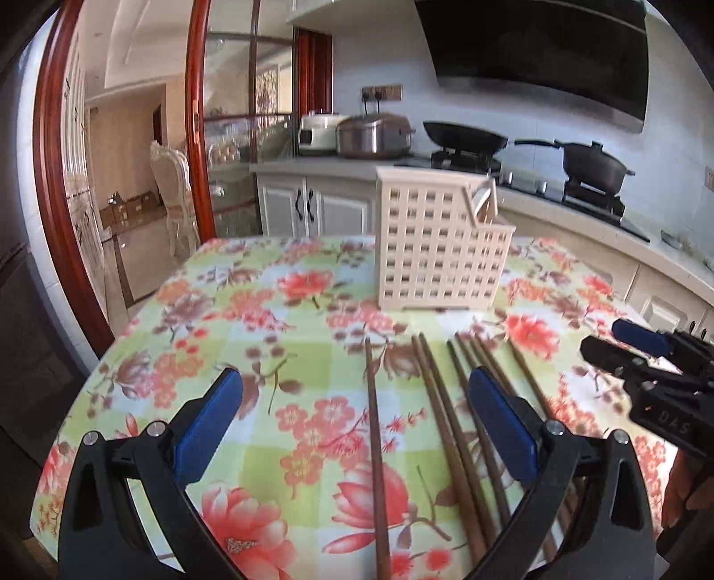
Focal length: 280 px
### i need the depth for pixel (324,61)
1.221 m

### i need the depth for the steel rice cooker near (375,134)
0.967 m

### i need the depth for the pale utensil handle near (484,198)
0.291 m

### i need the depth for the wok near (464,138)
0.724 m

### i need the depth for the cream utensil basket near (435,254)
0.271 m

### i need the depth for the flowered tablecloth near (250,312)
0.307 m

